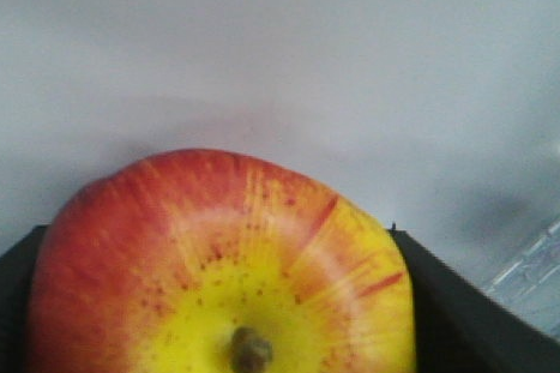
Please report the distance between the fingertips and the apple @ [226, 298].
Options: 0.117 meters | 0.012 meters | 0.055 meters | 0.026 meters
0.026 meters
